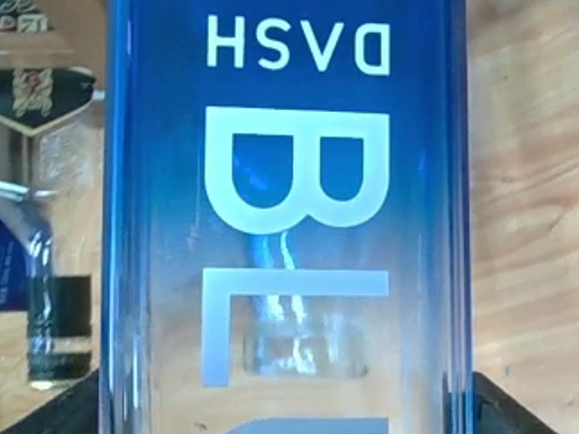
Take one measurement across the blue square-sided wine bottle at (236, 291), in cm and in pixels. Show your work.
Real size ≈ 5.5 cm
Edge pixels: (105, 291), (468, 291)
Size in the image = 468 − 105 = 363 px
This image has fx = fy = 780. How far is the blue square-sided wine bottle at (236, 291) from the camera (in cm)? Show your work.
Depth = focal length × real size / size in the image = 780 × 5.5 / 363 = 11.8 cm
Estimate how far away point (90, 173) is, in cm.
33.2
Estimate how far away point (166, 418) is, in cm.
11.2
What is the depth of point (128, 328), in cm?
11.3
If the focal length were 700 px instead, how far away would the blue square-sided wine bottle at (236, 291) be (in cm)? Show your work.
Depth = focal length × real size / size in the image = 700 × 5.5 / 363 = 10.6 cm
